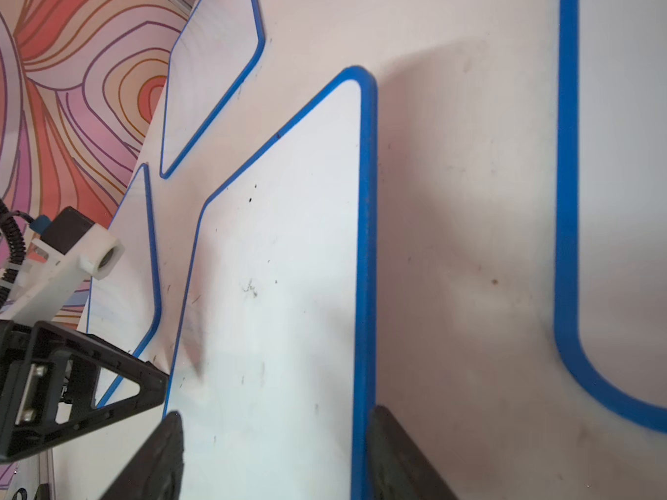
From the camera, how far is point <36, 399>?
16.6 cm
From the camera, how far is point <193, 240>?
30.1 cm
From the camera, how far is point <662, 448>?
10.3 cm
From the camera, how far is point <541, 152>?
13.6 cm
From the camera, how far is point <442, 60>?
17.5 cm
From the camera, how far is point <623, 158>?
12.1 cm
